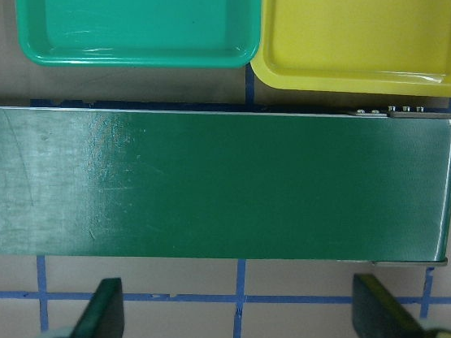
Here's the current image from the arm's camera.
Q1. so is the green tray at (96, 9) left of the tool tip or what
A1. yes

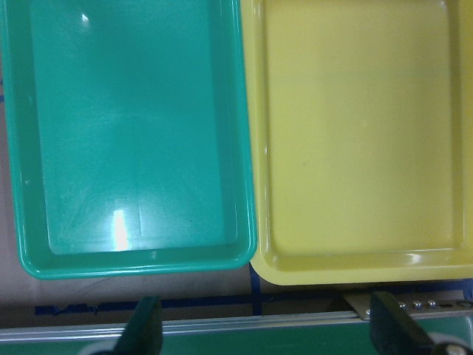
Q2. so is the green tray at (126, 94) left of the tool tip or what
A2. yes

